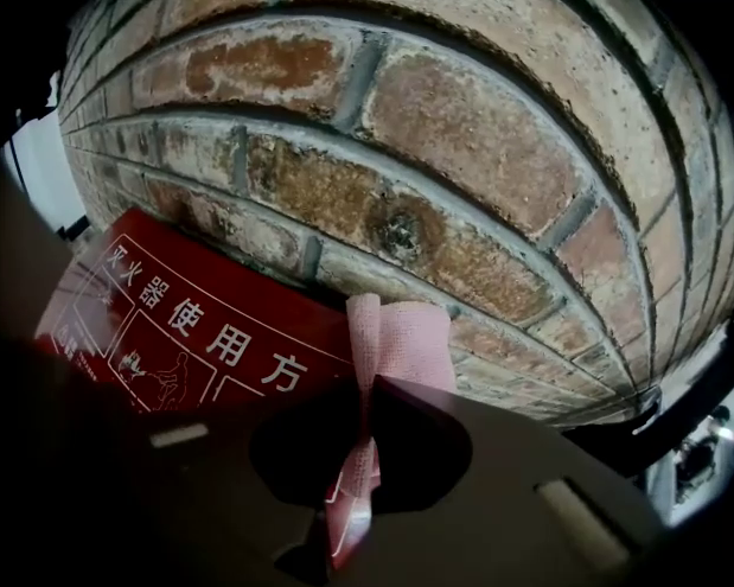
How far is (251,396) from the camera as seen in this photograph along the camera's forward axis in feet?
0.275

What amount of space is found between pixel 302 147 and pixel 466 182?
3.30 inches

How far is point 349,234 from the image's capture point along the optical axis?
0.108m

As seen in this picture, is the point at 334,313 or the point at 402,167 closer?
the point at 402,167

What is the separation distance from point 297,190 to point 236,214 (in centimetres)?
6.5

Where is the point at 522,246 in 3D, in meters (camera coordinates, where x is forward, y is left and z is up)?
(0.081, -0.089, 0.027)

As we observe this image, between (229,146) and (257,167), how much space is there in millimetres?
27

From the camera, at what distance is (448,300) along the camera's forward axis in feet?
0.415

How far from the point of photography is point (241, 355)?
93mm

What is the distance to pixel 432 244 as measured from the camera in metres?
0.099

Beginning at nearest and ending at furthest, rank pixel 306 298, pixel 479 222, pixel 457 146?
1. pixel 457 146
2. pixel 479 222
3. pixel 306 298

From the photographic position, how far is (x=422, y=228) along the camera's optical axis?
0.093 m

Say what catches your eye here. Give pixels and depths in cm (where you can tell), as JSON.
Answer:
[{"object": "box", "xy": [168, 325]}, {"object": "cloth", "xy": [395, 343], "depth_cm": 11.6}]

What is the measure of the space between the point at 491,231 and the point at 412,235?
44 mm

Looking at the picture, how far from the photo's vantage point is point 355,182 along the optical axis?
0.276 ft

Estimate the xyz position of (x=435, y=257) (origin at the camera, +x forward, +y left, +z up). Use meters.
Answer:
(0.105, -0.042, 0.022)

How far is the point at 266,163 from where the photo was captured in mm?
84

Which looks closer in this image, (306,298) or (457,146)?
(457,146)
